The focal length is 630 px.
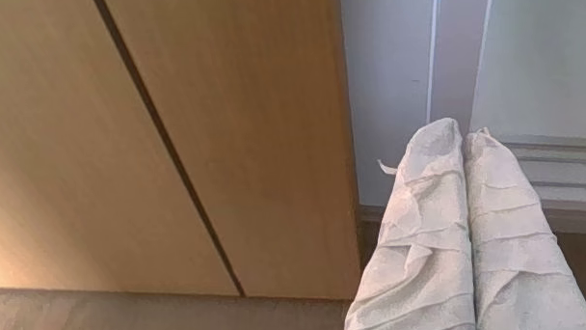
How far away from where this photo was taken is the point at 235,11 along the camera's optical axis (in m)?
0.429

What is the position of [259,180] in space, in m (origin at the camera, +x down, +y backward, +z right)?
(0.015, -0.595, -0.028)

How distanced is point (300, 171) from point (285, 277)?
0.222 m

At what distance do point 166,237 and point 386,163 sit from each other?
259 mm

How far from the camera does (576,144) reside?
845 millimetres

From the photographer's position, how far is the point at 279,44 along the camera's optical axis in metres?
0.449

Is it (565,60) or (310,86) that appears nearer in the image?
(310,86)

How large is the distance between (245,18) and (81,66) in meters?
0.137

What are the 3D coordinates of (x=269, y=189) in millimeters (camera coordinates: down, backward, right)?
(23, -606, -19)

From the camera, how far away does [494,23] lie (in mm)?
986

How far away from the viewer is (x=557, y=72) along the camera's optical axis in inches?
36.32

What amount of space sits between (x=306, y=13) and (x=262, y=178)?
20.7 cm

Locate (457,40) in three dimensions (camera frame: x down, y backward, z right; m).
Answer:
(-0.120, -0.589, 0.158)

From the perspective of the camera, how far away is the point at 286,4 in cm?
41.8

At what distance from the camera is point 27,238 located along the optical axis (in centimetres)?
73.2

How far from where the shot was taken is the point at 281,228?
66.3cm

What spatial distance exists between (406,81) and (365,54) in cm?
5.4

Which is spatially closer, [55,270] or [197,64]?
[197,64]

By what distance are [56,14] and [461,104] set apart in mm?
395

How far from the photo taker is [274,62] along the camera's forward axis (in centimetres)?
46.4

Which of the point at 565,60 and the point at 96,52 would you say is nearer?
the point at 96,52
